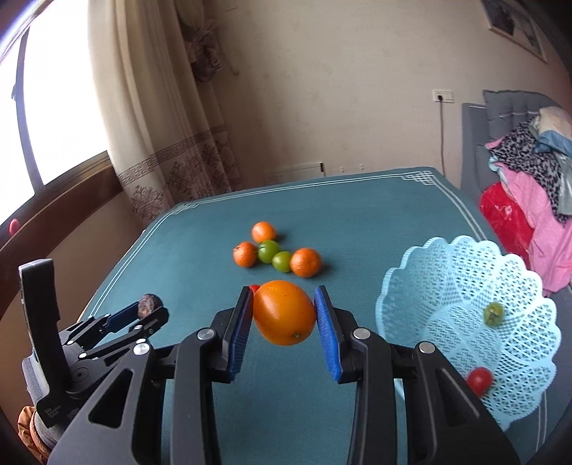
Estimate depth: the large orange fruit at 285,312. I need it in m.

0.109 metres

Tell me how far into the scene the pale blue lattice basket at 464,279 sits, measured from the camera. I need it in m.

0.193 metres

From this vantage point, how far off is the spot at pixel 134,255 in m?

0.439 metres

